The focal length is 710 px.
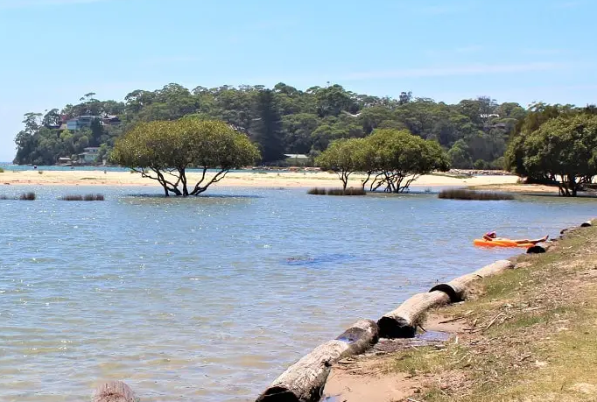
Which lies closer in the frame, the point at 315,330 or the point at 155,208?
the point at 315,330

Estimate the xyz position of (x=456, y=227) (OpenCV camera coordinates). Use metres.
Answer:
(8.30, 1.38, 37.13)

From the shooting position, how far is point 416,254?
81.4 feet

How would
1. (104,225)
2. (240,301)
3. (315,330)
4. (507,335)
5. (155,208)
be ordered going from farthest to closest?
(155,208) → (104,225) → (240,301) → (315,330) → (507,335)

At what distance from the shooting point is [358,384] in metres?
8.88

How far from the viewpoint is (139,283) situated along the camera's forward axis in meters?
18.0

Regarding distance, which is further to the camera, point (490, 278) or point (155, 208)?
point (155, 208)

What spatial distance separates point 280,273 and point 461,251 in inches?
344

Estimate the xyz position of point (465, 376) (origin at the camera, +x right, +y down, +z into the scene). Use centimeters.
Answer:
(196, 206, 829)

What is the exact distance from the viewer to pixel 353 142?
78.6 m

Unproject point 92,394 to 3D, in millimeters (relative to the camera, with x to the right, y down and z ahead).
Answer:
(-2482, 2329, 8459)

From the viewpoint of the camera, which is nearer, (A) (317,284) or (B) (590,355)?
(B) (590,355)

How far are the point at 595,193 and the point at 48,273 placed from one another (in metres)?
67.1

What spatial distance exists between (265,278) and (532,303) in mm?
8463

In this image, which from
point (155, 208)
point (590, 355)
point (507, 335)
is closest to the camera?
point (590, 355)

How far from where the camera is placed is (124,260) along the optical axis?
22.8m

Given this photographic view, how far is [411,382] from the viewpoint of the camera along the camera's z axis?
854cm

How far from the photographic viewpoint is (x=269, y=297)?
16.0m

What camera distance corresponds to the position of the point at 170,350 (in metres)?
11.2

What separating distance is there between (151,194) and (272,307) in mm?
55571

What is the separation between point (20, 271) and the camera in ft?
65.3

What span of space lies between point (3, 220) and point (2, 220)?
0.37 feet

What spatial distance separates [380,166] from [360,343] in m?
63.4
